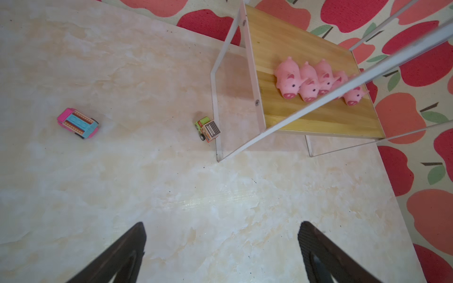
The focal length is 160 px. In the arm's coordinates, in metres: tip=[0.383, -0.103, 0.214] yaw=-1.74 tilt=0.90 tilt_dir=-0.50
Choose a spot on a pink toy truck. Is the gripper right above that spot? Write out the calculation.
Pink toy truck: at (71, 119)
Where the gripper would land: (175, 213)
Offset right in the image ≈ -0.158 m
Offset up in the image ≈ 0.117 m
Image right, in the arm's axes = (cos(yaw), sin(yaw)) = (cos(-1.74), sin(-1.74)) = (-0.168, -0.986)
Image up, in the arm's axes = (-sin(yaw), cos(yaw)) = (0.986, -0.168)
Move = offset right * image right + offset up * image up = -0.158 * (-0.168, -0.986) + 0.117 * (0.986, -0.168) = (0.142, 0.136) m
Target = tip + move = (0.383, -0.103) + (0.142, 0.136) = (0.525, 0.033) m
Distance to move = sqrt(0.142^2 + 0.136^2) = 0.197 m
Lined up (within 0.02 m)? 0.197 >= 0.02, so no
